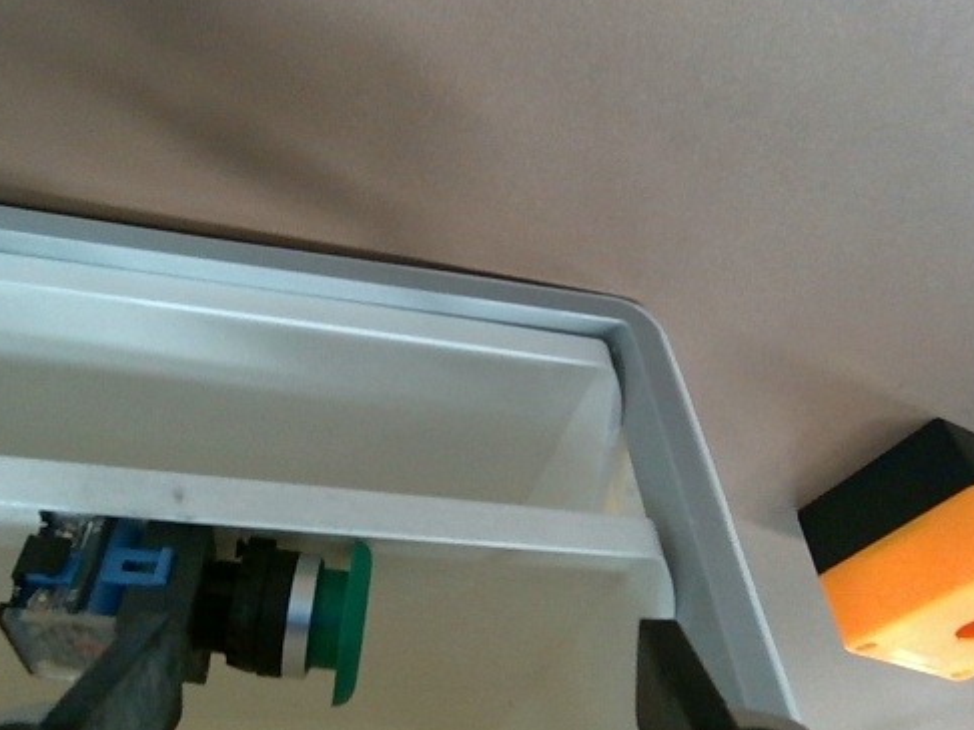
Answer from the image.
[request] Can you tell how far the white plastic drawer at (411, 520) is from the camera?
[reply] Roughly 7.3 inches.
[request] Vertical offset of the white plastic drawer at (411, 520) w.r.t. gripper axis, end-effector frame.
[reply] 0.9 inches up.
